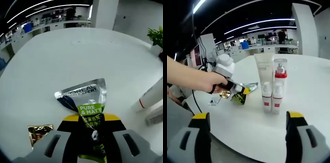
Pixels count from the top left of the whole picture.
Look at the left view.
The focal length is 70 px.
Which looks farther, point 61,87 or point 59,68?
point 59,68

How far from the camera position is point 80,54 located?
0.836 ft

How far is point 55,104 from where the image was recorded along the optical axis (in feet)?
0.45

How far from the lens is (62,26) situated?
1534 millimetres

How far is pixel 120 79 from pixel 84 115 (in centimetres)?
14.5

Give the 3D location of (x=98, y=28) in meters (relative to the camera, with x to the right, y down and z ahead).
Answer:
(0.178, -0.637, 0.683)

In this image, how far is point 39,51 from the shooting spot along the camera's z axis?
0.962 feet

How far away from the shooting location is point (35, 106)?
0.13 m

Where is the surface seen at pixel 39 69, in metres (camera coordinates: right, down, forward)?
(-0.141, -0.040, 0.206)

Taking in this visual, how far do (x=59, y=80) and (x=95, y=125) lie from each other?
134 mm

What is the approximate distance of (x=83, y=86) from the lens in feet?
0.49

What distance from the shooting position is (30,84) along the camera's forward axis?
0.548 feet

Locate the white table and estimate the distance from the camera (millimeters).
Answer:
(58, 61), 228 millimeters

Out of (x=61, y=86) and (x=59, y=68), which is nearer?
(x=61, y=86)

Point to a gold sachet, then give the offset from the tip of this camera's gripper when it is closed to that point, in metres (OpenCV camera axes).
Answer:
(39, 133), offset (-0.097, 0.045, -0.026)

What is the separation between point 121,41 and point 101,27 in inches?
87.55

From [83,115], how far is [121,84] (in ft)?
0.43

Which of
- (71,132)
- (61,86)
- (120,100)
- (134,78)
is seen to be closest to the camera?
(71,132)

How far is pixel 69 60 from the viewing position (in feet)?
0.75
